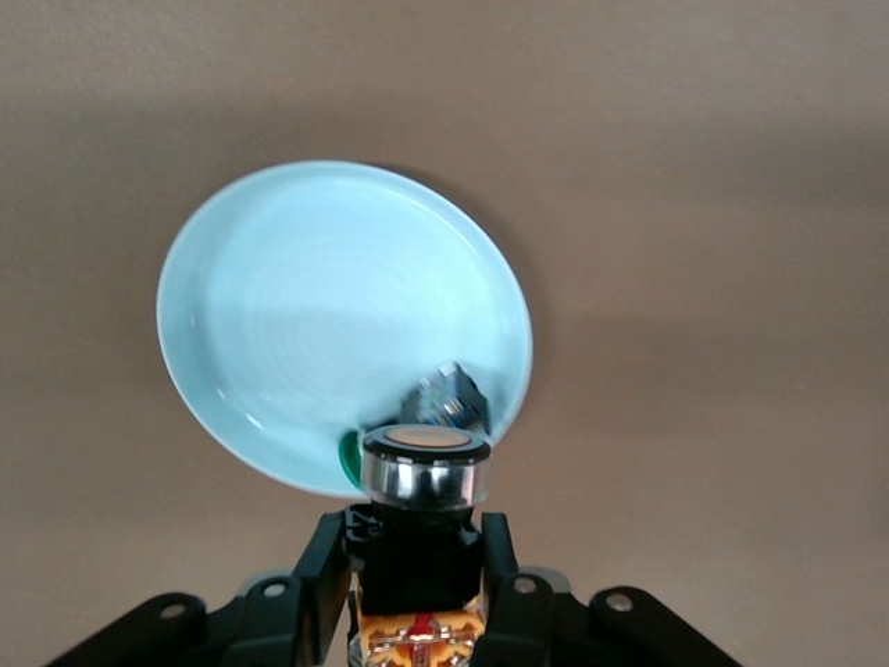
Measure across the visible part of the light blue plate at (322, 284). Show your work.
True size ≈ 17.9 cm
Opposite edges: (176, 386), (502, 257)
Apparent size = √((502 − 176)² + (386 − 257)²) = 351 px
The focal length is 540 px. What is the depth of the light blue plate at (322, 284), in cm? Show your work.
Depth = focal length × true size ÷ apparent size = 540 × 17.9 ÷ 351 = 27.5 cm
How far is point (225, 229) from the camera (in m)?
0.26
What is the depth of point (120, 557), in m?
0.37
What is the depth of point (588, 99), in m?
0.23
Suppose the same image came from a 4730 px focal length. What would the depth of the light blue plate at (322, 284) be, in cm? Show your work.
Depth = focal length × true size ÷ apparent size = 4730 × 17.9 ÷ 351 = 241.2 cm
